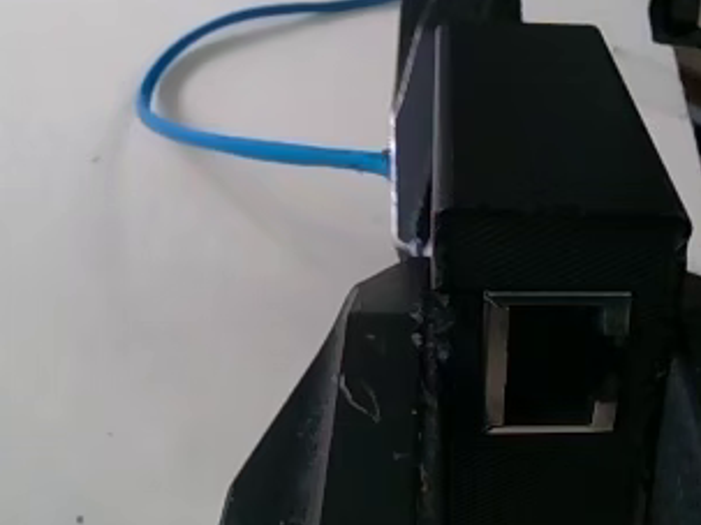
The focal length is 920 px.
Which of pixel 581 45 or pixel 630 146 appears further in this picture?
pixel 581 45

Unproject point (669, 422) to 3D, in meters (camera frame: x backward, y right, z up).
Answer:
(-0.075, 0.027, -0.013)

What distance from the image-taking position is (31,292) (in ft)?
0.896

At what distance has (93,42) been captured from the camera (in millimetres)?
366

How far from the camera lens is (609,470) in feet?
0.255

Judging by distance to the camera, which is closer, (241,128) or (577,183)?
(577,183)

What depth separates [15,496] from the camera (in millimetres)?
230

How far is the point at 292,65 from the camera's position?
0.391 meters

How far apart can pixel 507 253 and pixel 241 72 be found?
12.62 inches

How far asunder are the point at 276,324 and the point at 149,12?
17.4 centimetres

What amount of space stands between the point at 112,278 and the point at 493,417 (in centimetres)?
22.4

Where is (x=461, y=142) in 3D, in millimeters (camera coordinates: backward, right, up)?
(-83, 10, 11)

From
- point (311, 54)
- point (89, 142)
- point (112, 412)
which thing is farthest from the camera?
point (311, 54)

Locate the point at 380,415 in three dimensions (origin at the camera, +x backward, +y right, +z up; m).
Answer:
(-0.068, 0.002, -0.011)

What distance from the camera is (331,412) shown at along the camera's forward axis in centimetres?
6.9

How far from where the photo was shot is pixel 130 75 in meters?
0.358

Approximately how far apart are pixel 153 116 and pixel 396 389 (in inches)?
11.22

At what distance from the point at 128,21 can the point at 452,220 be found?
1.113ft

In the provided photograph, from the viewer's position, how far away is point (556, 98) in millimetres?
91

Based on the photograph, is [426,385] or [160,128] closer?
[426,385]

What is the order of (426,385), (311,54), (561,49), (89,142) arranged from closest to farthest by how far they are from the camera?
(426,385) → (561,49) → (89,142) → (311,54)

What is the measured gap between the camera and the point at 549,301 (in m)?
0.073

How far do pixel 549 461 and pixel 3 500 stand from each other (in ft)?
0.609
